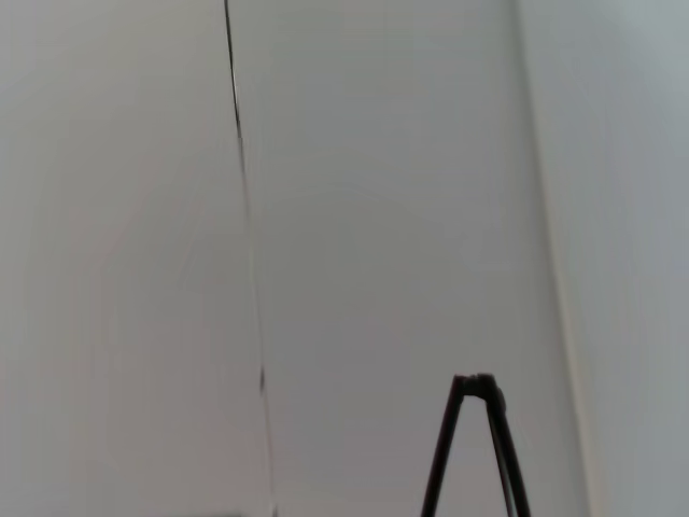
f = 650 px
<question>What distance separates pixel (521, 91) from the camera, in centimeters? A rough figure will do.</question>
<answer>59 centimeters</answer>
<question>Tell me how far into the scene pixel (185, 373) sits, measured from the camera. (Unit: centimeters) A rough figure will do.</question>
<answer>57 centimeters</answer>
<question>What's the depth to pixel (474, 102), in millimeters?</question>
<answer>595 millimeters</answer>
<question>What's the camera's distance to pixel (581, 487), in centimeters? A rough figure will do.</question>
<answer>58 centimeters</answer>
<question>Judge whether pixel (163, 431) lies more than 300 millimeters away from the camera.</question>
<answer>Yes</answer>
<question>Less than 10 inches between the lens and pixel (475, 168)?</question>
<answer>No</answer>
